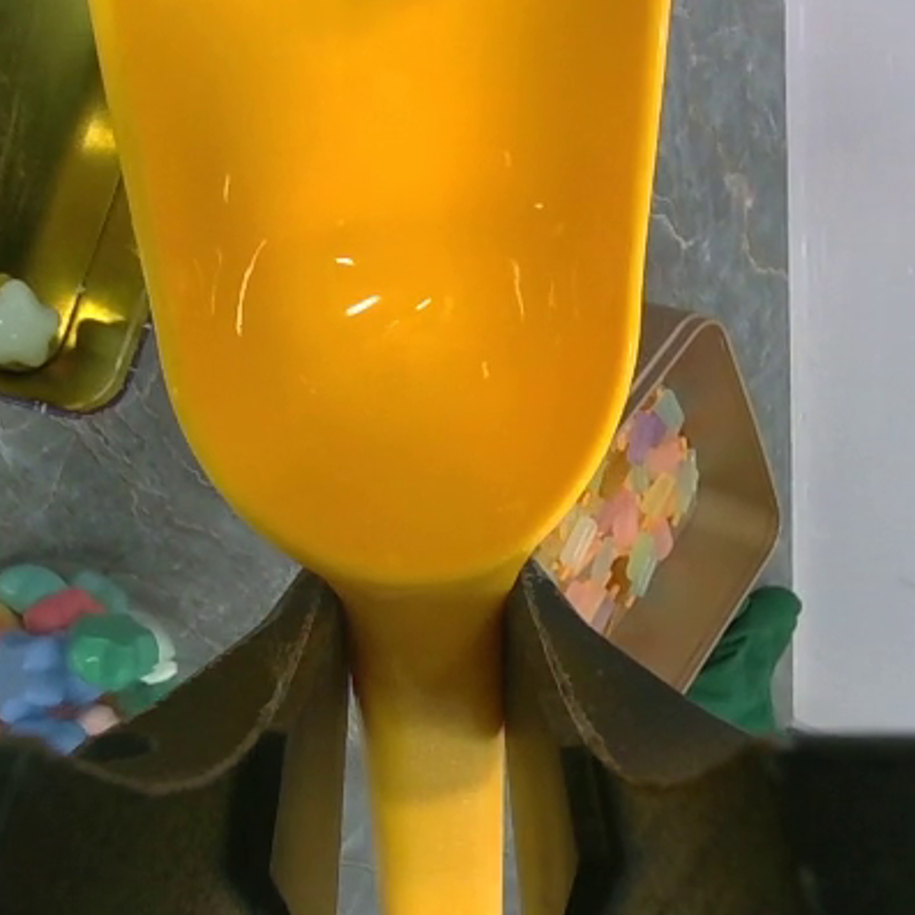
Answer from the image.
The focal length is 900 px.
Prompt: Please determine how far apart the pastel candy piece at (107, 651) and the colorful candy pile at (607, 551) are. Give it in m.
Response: It's about 0.311 m.

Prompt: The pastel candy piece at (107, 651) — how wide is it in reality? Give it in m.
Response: Something like 0.023 m.

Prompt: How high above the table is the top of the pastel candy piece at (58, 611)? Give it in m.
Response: Its top is 0.044 m up.

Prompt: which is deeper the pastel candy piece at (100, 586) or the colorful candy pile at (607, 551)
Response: I think the colorful candy pile.

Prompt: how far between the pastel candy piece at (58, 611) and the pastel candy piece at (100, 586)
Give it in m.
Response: 0.030 m

